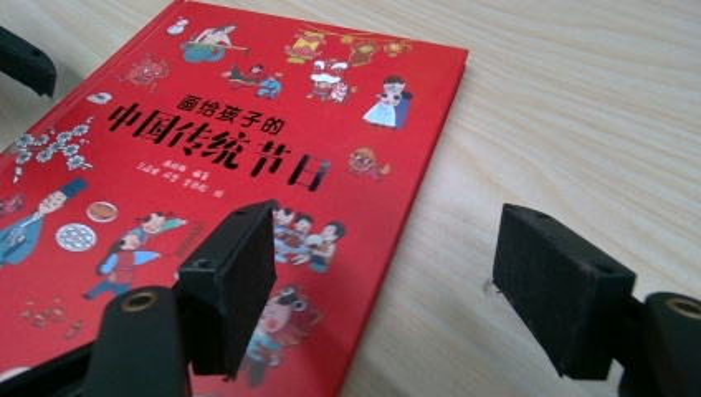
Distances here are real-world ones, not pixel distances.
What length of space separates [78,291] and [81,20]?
0.661 feet

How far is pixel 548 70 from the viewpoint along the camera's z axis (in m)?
0.173

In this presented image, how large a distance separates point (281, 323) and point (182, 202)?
0.064m

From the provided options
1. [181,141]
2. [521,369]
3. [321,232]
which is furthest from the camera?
[181,141]

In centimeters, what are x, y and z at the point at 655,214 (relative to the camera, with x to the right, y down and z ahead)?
(11.1, 0.6, 12.9)

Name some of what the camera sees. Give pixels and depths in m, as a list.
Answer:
- cover (232, 139): 0.154 m

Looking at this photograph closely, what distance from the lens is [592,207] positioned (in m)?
0.133

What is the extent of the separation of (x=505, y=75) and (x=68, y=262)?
0.199m

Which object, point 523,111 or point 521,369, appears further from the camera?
point 523,111

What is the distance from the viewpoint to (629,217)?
0.425 ft

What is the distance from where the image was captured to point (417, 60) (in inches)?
6.81

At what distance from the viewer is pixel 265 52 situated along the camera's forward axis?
18.3 cm

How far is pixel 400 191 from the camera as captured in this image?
0.137m

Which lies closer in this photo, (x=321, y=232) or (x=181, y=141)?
(x=321, y=232)

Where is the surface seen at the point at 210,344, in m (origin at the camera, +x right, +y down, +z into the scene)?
(-0.025, 0.027, 0.065)

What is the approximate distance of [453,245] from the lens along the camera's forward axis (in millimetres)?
129

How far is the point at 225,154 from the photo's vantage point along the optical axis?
0.150 meters

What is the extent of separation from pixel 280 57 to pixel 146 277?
0.122 m
